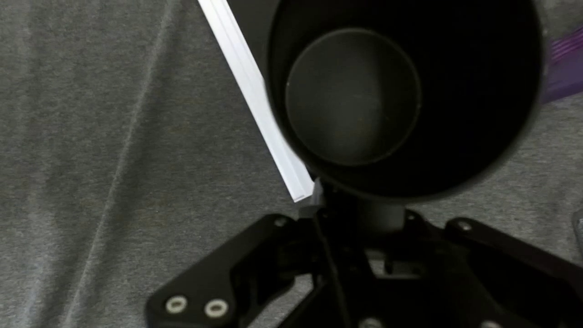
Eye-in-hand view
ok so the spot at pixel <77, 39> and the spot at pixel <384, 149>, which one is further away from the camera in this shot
The spot at pixel <77, 39>.
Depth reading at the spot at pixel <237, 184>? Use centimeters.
26.0 cm.
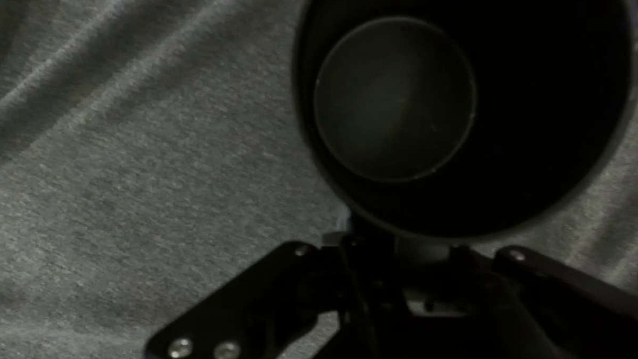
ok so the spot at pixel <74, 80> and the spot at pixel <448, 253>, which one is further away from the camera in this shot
The spot at pixel <74, 80>.
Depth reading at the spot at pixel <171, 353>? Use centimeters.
7.9 cm.
